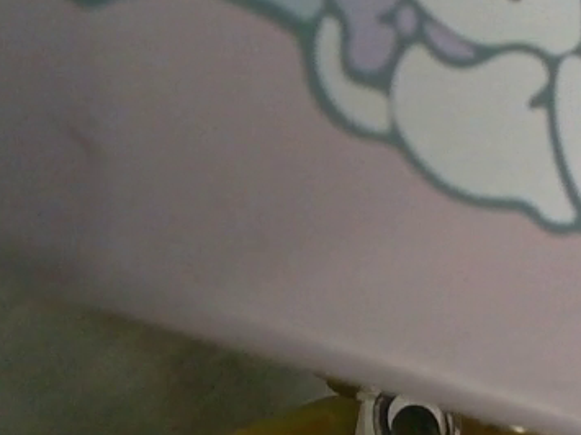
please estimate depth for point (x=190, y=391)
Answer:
About 10.0 centimetres.
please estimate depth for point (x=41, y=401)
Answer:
About 9.3 centimetres.
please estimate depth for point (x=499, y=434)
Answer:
About 7.2 centimetres.
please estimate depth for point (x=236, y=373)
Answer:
About 10.3 centimetres.
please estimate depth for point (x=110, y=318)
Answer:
About 9.7 centimetres.
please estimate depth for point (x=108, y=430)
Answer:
About 9.6 centimetres.
